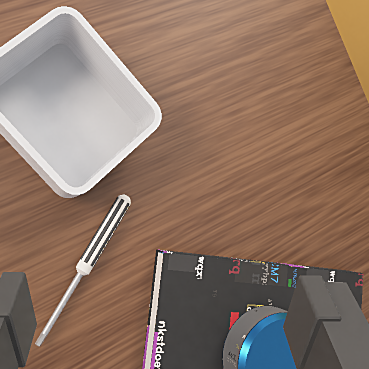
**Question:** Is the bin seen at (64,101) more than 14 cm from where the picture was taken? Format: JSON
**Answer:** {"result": true}

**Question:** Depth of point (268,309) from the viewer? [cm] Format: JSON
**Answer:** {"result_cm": 35.5}

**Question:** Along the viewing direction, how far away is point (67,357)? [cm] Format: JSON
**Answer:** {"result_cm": 32.4}

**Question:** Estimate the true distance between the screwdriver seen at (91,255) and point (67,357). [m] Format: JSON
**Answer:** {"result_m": 0.088}

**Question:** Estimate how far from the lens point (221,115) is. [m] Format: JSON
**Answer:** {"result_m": 0.397}

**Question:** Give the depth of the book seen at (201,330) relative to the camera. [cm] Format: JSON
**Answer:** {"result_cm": 34.8}

